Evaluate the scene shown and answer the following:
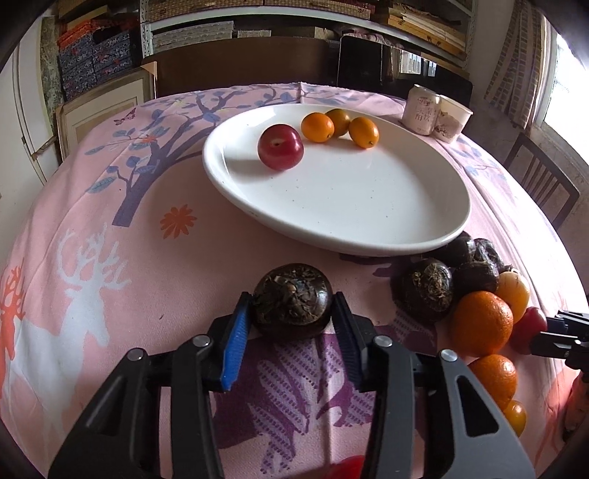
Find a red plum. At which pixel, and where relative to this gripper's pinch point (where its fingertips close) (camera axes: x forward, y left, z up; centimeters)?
(281,146), offset (4.3, 0.8, 11.3)

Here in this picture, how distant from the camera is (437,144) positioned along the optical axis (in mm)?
318

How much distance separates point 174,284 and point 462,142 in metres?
0.54

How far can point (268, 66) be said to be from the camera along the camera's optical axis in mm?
809

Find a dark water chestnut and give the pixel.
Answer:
(293, 300)

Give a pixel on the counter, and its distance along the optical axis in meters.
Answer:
(147, 258), 0.140 meters

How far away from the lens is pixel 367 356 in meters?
0.07

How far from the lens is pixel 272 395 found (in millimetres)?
95

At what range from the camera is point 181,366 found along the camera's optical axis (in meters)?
0.06

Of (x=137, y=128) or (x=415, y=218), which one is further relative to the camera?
(x=137, y=128)

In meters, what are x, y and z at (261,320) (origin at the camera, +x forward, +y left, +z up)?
(0.104, 0.015, -0.037)

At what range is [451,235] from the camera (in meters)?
0.12

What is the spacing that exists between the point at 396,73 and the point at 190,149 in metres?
2.71

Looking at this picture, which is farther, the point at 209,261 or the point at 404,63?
the point at 404,63

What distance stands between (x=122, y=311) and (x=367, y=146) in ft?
0.93

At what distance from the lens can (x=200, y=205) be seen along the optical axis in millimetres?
174

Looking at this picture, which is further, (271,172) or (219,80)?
(219,80)

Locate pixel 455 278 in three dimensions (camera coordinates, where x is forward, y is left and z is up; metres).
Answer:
(0.120, -0.109, -0.023)

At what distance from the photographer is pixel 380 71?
5.914ft

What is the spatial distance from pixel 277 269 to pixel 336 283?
0.04 metres
